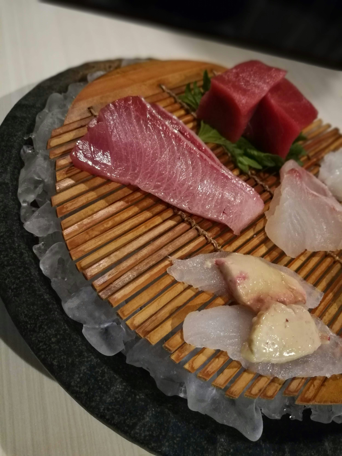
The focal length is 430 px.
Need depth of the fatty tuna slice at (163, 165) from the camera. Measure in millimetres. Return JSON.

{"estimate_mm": 188}

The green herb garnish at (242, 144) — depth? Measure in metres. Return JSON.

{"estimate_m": 0.222}

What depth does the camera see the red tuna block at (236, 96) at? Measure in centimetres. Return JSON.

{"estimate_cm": 20.5}

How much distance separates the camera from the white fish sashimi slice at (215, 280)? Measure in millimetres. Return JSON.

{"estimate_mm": 169}

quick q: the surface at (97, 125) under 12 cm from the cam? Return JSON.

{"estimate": false}

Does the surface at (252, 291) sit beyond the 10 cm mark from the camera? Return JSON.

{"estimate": true}

